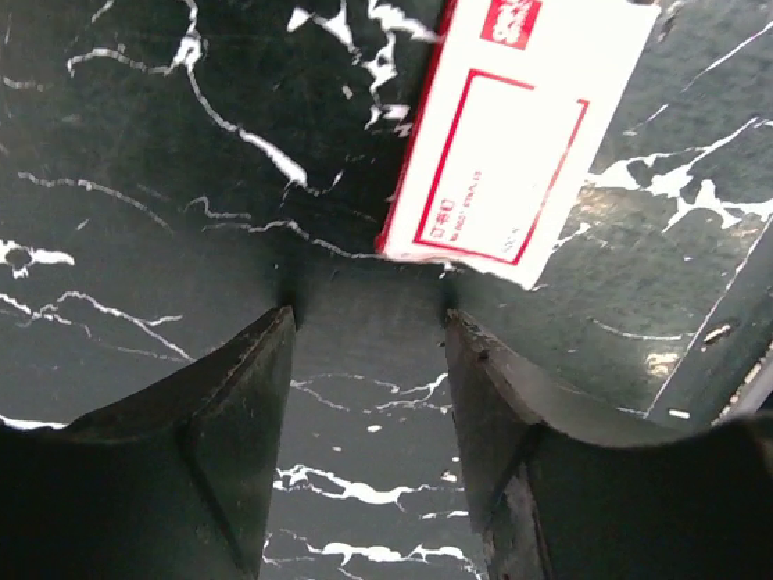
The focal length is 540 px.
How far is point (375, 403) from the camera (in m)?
0.17
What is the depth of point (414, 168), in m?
0.12
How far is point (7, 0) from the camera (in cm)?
11.5
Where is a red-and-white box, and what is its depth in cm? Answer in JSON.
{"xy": [541, 45], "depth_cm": 10.7}
